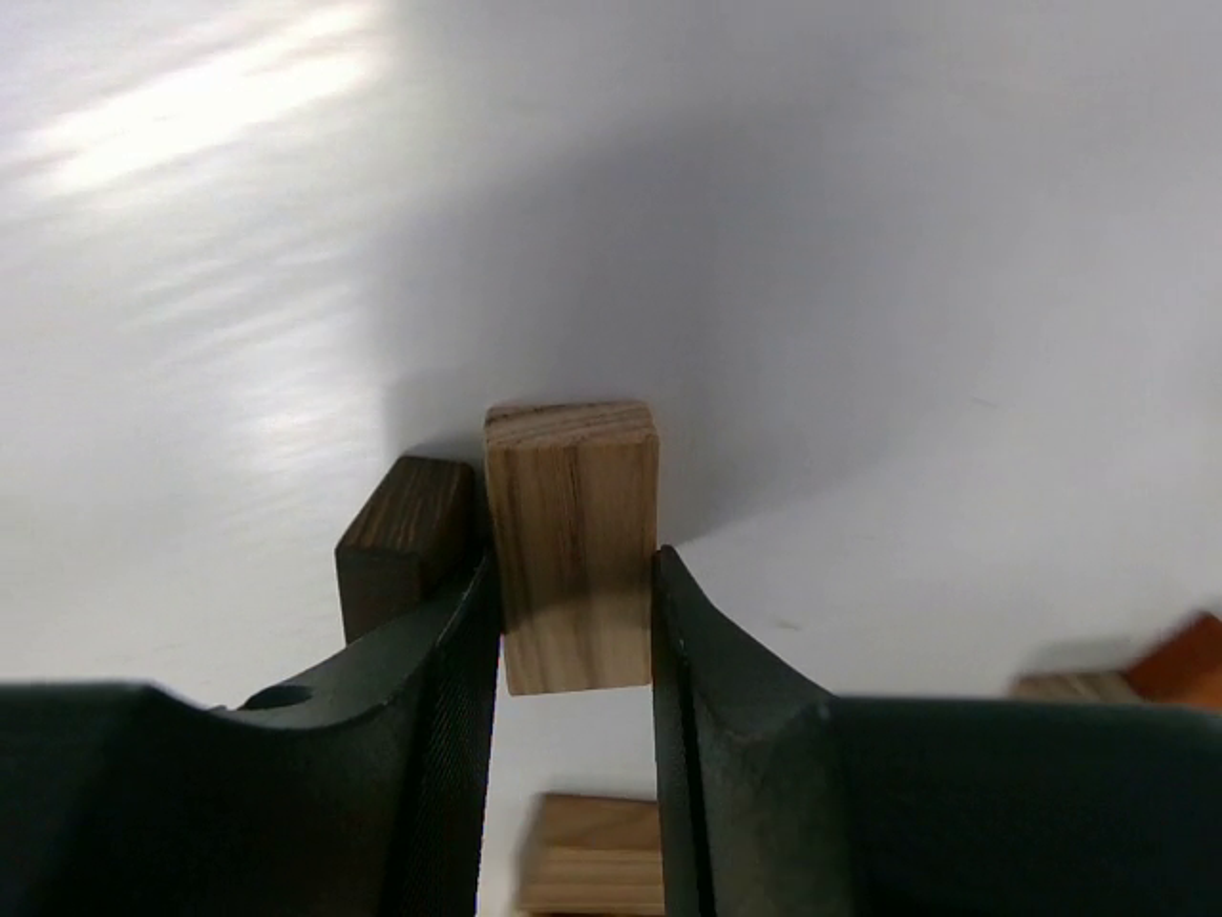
(1) Can you estimate how wide the brown block at (x=569, y=467) actually is?
Solution: around 2.8 centimetres
(2) How far away does the brown block at (x=569, y=467) sit from the point where this was shot?
Solution: around 12.3 centimetres
